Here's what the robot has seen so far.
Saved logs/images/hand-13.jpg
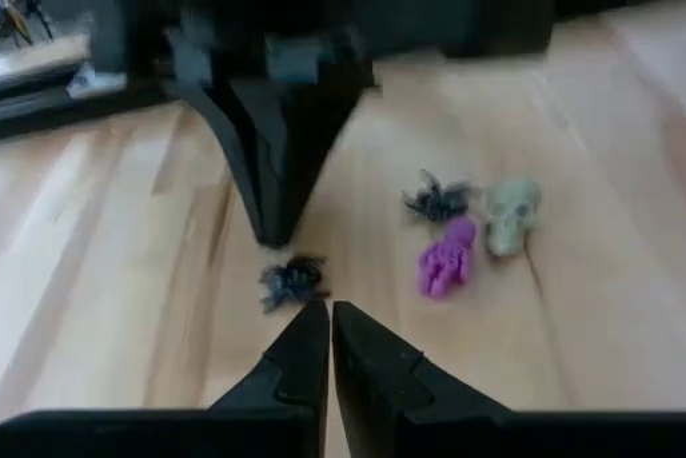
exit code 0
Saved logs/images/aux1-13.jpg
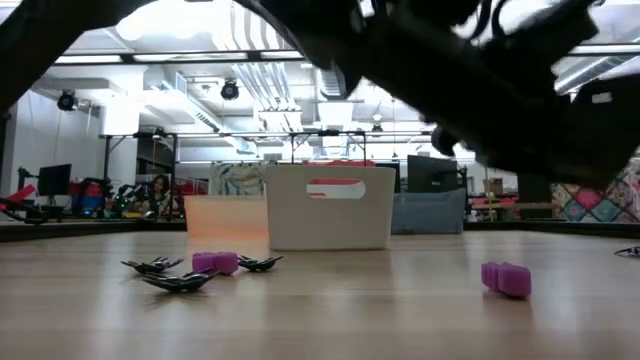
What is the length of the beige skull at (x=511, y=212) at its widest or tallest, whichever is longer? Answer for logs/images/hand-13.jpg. 1.2 inches
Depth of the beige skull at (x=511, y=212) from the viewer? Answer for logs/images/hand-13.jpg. 6.3 inches
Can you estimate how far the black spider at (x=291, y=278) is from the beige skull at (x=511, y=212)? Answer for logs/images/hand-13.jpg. 3.5 inches
